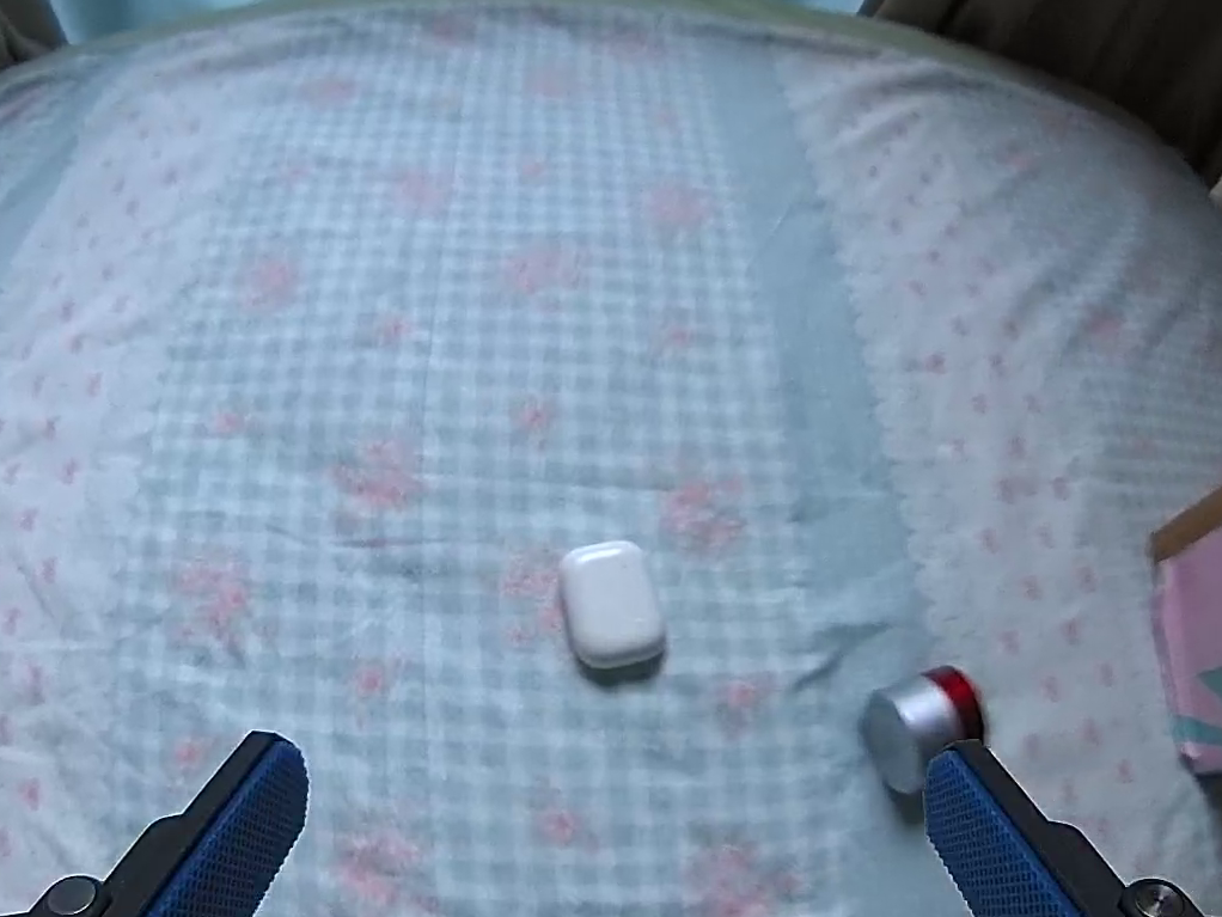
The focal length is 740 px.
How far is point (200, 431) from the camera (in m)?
0.357
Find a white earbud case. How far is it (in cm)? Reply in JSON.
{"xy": [611, 609], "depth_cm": 33.5}
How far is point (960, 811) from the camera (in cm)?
9.8
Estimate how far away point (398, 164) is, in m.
0.445
